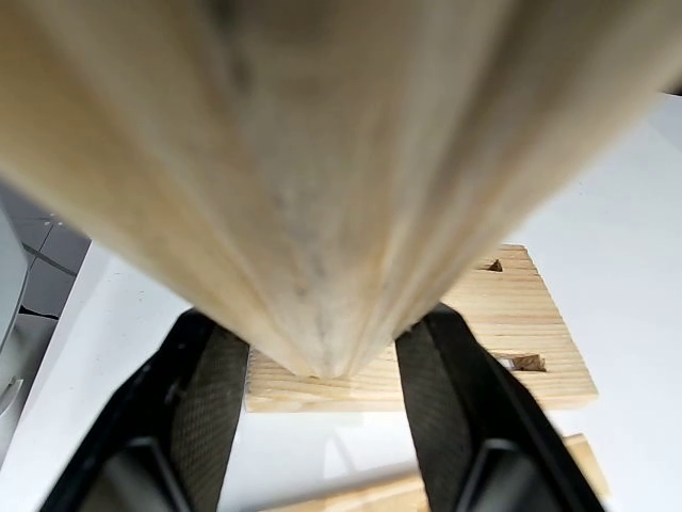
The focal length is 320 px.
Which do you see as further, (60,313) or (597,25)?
(60,313)

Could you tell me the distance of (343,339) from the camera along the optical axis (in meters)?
0.076

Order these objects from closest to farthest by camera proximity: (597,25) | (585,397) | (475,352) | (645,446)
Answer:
(597,25)
(475,352)
(585,397)
(645,446)

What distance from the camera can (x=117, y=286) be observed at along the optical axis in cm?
24.7

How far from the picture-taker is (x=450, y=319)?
7.2 cm

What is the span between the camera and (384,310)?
0.069 metres

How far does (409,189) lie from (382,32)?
0.066 ft

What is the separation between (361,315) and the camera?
6.8cm

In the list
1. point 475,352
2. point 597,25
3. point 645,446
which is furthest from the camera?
point 645,446

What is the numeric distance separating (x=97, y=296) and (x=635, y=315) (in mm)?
444

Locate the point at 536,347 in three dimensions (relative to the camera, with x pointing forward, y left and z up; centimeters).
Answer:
(17.5, -10.9, -3.9)

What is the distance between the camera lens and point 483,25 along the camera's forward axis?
0.038m

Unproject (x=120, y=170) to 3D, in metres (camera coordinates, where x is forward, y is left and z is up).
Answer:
(0.048, 0.031, 0.015)

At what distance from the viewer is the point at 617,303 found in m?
0.289

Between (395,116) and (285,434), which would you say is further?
(285,434)

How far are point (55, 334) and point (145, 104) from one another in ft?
0.831

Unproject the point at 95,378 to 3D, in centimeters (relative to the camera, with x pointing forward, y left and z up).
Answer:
(20.9, 15.5, -6.7)

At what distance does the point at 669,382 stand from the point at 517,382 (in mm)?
303

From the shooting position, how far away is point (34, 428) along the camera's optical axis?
18.9 cm

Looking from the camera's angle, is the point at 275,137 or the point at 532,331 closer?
the point at 275,137

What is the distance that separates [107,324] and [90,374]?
0.035m

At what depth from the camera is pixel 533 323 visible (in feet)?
0.599

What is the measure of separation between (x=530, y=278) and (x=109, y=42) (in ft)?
0.724
